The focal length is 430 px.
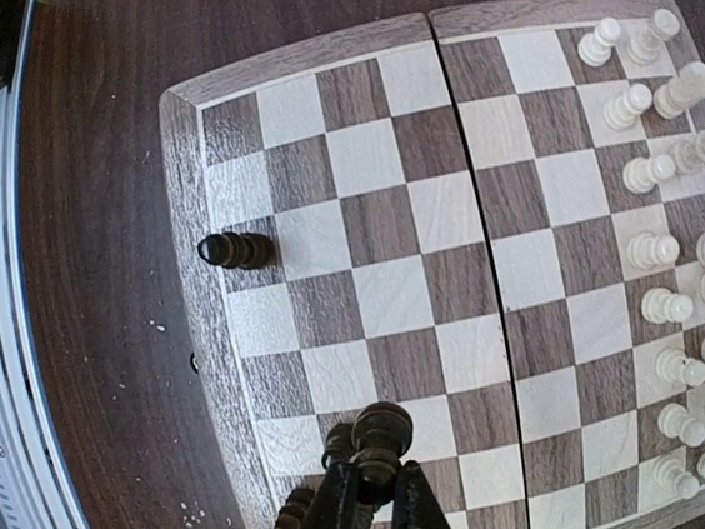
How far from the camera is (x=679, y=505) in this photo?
0.153 m

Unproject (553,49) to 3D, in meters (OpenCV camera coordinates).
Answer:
(0.093, -0.100, 0.165)

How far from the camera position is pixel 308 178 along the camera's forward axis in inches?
7.24

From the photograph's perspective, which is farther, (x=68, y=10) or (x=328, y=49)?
(x=68, y=10)

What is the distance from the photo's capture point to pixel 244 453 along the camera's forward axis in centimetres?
19.0

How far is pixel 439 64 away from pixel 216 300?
0.149 m

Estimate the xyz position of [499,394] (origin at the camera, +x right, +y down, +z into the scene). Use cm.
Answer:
(6.3, 5.6, 17.0)

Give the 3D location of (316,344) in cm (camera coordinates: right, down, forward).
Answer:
(-1.6, 3.5, 18.4)

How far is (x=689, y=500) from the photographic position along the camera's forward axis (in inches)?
5.98

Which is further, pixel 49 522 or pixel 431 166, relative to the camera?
pixel 49 522

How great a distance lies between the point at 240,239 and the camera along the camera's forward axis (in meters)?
0.164

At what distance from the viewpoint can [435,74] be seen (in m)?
0.174

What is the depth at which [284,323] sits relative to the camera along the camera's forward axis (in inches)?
7.33

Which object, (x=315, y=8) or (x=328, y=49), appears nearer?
(x=328, y=49)

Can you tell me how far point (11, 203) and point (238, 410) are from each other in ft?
0.787

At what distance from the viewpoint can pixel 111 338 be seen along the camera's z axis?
23.1 centimetres

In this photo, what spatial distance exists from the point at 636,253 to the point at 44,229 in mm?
348

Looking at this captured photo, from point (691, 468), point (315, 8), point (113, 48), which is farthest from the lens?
point (113, 48)

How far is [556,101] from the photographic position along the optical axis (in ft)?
0.542

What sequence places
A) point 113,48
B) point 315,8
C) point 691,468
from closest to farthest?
1. point 691,468
2. point 315,8
3. point 113,48

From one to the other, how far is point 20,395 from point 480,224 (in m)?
0.339

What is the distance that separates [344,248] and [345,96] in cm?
6.8

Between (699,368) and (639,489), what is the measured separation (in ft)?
0.245
